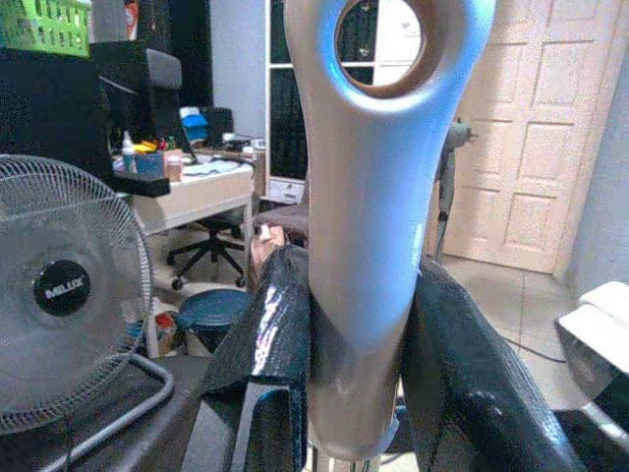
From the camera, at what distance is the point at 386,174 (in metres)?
0.063

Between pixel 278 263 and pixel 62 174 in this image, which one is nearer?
pixel 278 263

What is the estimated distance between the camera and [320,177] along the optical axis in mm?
66

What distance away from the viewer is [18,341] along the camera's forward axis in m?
0.666

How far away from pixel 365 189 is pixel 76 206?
859 millimetres

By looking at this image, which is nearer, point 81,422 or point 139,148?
point 81,422

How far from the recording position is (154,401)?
2.797ft

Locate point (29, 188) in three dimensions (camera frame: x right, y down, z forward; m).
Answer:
(-0.509, -0.086, 0.705)

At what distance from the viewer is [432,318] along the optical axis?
71 millimetres

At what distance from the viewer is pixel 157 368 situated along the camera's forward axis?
0.949 meters

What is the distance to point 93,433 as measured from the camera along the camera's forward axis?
2.560ft

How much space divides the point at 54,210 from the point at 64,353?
0.263 m

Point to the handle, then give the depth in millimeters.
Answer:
[373, 196], 64 millimeters

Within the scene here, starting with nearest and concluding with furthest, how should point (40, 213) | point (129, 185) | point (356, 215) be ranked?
point (356, 215) → point (40, 213) → point (129, 185)

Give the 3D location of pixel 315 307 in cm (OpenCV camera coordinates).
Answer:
(0.0, 1.3, 7.5)

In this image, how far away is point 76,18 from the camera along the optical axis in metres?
0.919

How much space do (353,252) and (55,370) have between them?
842 millimetres

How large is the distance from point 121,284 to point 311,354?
871 millimetres
